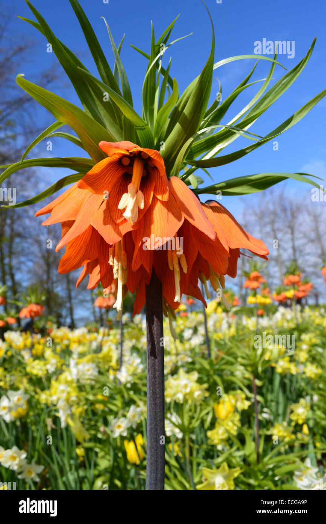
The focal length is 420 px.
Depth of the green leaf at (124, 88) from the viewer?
31.8 cm.
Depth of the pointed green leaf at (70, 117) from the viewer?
28.2 cm.
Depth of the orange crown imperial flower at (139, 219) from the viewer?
28.5 cm.
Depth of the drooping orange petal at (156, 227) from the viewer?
27.6 cm.
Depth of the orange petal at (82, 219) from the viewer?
28.5 cm.
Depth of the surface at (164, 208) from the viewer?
28.6 cm.
